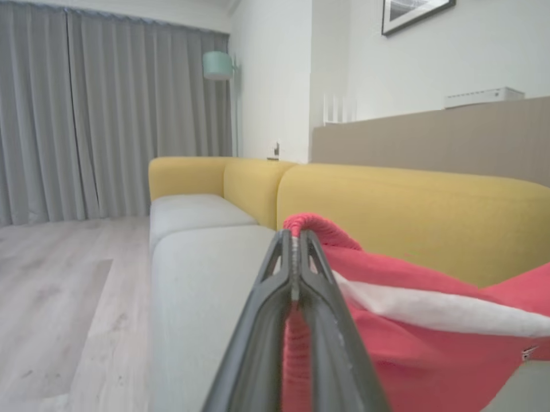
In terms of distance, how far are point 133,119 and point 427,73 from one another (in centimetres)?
287.8

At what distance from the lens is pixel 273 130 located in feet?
7.49

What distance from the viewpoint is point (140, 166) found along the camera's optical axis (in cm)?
319.6

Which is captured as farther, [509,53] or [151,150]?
[151,150]

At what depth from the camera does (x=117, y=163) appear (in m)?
3.10

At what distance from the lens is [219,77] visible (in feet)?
9.71

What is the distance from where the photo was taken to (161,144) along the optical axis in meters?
3.24

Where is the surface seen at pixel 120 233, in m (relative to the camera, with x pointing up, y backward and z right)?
(-0.245, -2.565, -1.378)

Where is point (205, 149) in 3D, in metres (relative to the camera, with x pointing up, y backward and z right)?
(0.671, -3.432, -0.816)

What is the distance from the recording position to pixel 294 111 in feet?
6.35

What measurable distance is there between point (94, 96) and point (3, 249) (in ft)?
5.39

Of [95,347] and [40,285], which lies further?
[40,285]

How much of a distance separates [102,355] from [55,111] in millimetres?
2746

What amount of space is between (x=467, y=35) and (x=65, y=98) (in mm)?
3323

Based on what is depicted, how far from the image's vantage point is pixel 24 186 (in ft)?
9.25

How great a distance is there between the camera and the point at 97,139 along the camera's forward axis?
9.828ft

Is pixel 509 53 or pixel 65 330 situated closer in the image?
pixel 509 53
